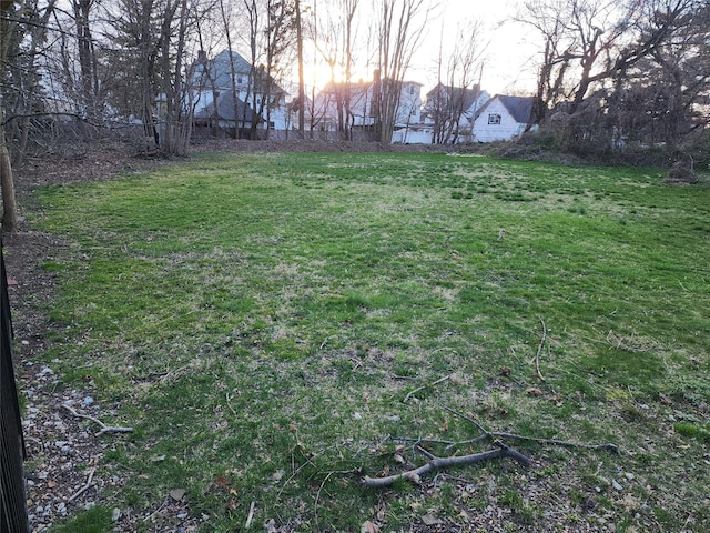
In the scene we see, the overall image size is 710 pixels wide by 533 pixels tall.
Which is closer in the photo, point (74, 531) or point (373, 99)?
point (74, 531)

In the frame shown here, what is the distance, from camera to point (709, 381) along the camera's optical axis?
3.18 meters

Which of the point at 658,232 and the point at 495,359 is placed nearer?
the point at 495,359

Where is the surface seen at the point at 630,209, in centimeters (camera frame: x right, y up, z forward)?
(597, 124, 938)

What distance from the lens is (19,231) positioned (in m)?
6.23

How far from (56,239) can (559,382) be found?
657 cm

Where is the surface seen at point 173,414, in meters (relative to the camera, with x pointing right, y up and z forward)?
(-1.13, -0.92, 2.70)

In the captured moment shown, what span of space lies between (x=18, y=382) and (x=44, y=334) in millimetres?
739

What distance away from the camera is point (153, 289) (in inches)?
179

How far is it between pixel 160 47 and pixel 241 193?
288 inches

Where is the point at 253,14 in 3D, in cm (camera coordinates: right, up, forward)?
(-644, 1595, 2748)

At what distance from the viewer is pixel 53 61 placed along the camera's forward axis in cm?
493

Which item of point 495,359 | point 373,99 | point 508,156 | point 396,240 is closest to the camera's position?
point 495,359

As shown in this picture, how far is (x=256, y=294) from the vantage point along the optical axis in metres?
4.46

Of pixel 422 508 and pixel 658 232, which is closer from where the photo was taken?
pixel 422 508

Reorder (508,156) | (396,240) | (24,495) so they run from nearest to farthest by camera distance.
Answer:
1. (24,495)
2. (396,240)
3. (508,156)

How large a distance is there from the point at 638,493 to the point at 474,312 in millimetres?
2137

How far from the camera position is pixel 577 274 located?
17.3 feet

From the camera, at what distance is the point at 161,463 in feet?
7.55

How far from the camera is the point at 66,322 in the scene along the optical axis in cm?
377

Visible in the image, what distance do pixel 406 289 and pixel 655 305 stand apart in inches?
100

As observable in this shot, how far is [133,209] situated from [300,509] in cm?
761

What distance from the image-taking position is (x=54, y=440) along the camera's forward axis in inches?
96.9
